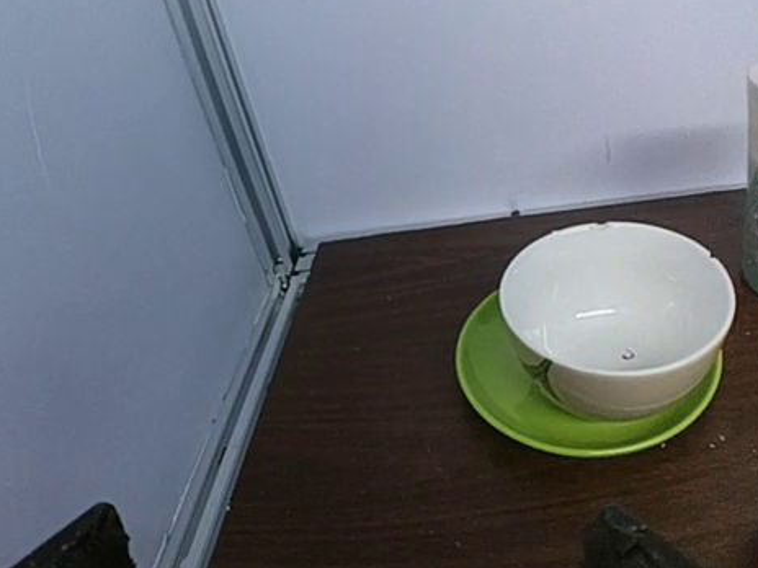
Question: Suppose you trimmed away the right half of the picture. Would most of the white bowl at 621,307 remain?
Answer: No.

Question: Suppose the image is cut down the middle and the two halves trade places. Would the white bowl at 621,307 then sit in the left-hand half?
Answer: Yes.

